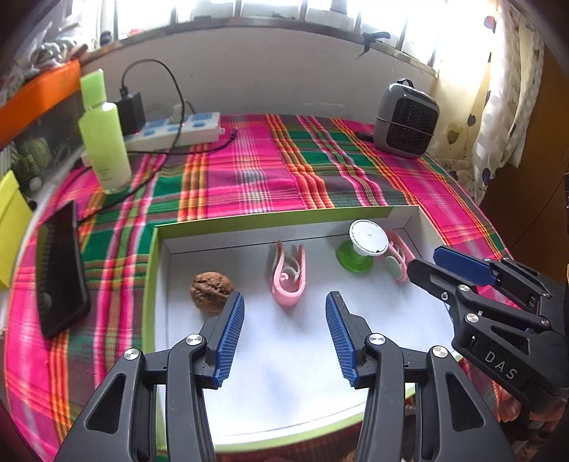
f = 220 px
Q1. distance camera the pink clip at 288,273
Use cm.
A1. 15.3cm.

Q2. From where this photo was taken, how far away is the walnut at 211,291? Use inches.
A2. Roughly 5.1in from the viewpoint.

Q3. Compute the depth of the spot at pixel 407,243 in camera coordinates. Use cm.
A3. About 20.4cm.

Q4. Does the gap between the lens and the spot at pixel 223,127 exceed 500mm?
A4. No.

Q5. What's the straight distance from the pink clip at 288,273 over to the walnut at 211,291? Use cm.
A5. Just about 5.4cm.

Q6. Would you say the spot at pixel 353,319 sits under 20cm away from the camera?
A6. Yes.

